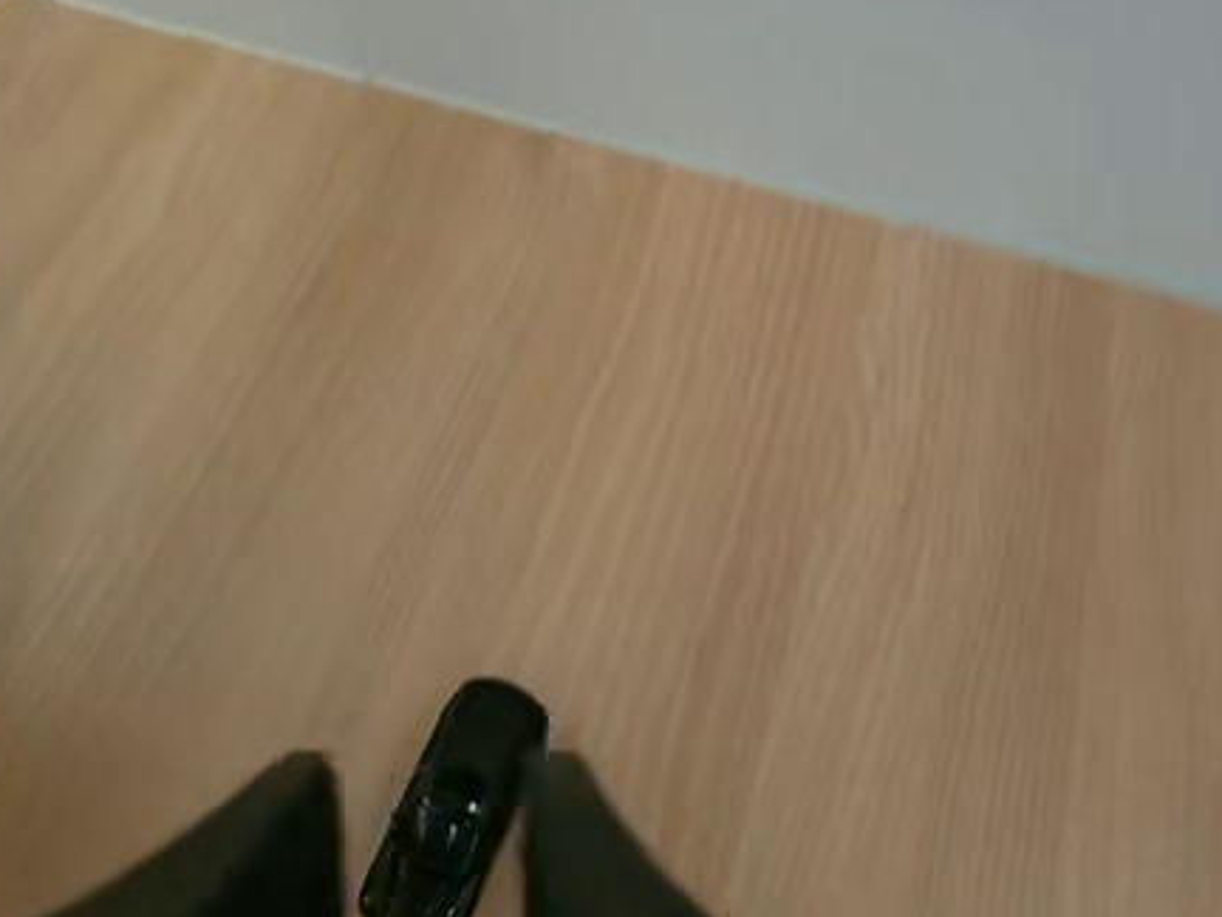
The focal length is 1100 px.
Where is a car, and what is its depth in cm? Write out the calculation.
Position in the image: (451, 825)
Endpoints: (402, 792), (503, 836)
Size in pixels = √((503 - 402)² + (836 - 792)²) = 110 px
True size ≈ 2.7 cm
Depth = focal length × true size / size in pixels = 1100 × 2.7 / 110 = 27.0 cm
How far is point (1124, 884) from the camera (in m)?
0.28
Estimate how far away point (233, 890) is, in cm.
8.5
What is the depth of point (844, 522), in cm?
33.3
